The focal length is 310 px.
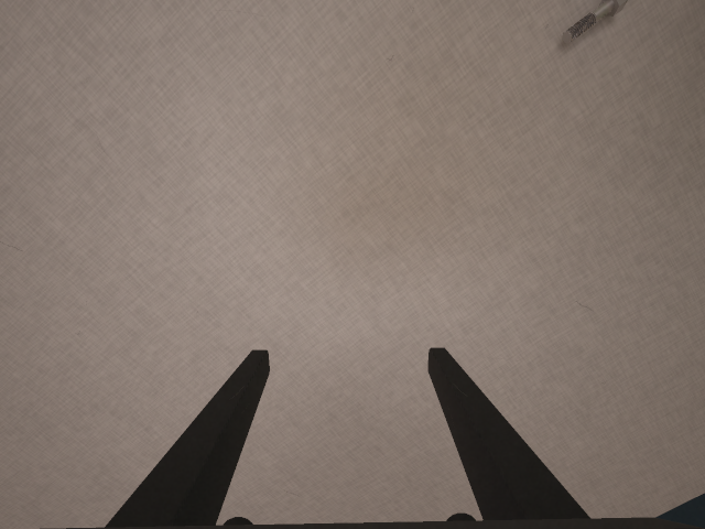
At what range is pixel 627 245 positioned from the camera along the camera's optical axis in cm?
25.2

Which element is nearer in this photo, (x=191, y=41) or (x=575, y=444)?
(x=191, y=41)

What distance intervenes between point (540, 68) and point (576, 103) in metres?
0.037

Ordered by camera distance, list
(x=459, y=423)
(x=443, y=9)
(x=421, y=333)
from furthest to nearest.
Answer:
(x=421, y=333) > (x=443, y=9) > (x=459, y=423)

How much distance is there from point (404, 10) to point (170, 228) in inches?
9.02

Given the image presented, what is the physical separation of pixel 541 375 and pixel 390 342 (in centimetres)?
14.4

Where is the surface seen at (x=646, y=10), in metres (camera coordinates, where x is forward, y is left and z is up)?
(0.207, -0.196, 0.169)

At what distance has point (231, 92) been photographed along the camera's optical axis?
218 mm

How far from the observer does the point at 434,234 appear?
0.812ft

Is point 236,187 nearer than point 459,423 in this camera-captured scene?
No

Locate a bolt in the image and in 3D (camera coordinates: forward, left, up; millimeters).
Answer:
(594, 18), at (200, -155, 158)

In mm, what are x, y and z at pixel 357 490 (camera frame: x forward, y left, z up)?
(321, -5, -234)

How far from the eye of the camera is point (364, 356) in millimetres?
278

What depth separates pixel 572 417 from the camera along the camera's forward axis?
11.78 inches

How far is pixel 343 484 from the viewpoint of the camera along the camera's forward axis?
1.045 feet

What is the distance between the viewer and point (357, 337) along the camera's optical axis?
272mm

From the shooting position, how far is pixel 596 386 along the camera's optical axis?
0.950ft

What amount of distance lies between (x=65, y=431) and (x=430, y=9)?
0.470m
